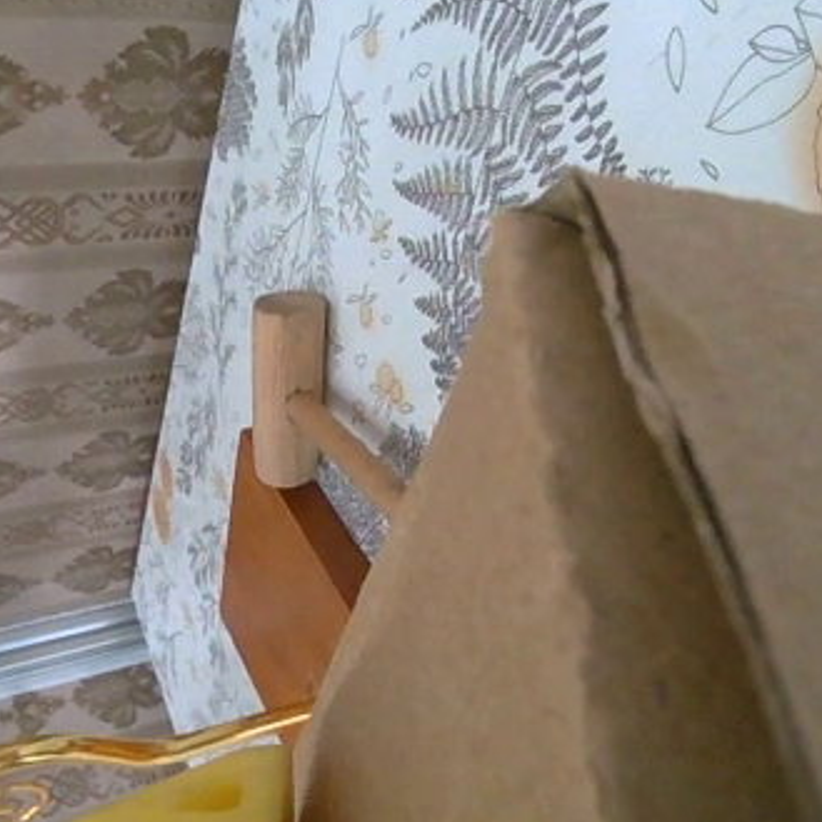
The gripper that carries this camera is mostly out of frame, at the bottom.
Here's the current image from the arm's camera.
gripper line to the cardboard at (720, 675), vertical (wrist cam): 3.9 centimeters up
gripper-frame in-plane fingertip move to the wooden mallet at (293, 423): 0.9 centimeters to the left and 8.3 centimeters down
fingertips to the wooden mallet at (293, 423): 27.5 centimeters
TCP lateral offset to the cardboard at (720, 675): 1.9 centimeters to the right
